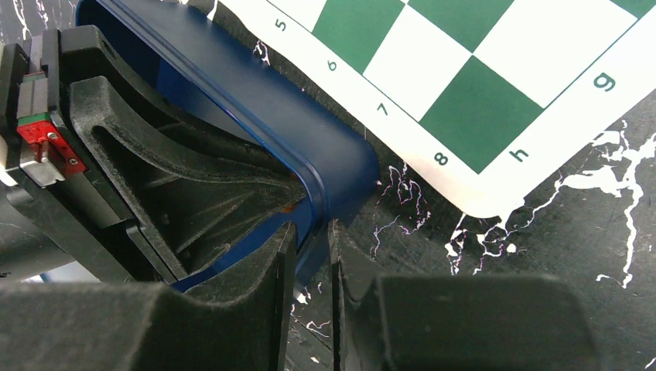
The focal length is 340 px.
What is the distance between the camera and the spot at pixel x=84, y=75? Give it in mm. Return JSON.
Answer: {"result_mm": 121}
Tell me which of the spot at pixel x=353, y=68 and the spot at pixel x=291, y=350 is more distant from the lens. Return JSON.
Answer: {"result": "spot at pixel x=291, y=350"}
From the camera's point of view, is the spot at pixel x=101, y=80 more than 150 mm away? Return JSON.
Answer: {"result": false}
From the camera's point of view, how much farther is the spot at pixel x=261, y=131 than the spot at pixel x=229, y=291? Give it in mm. Return JSON.
Answer: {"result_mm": 74}
If I'm looking through this camera, how far away is the spot at pixel x=302, y=140? Give it in mm. Return JSON.
Answer: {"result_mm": 151}
What's the straight distance from the spot at pixel x=229, y=291 over to the spot at pixel x=84, y=75? Give it in mm. Return JSON.
Answer: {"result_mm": 105}
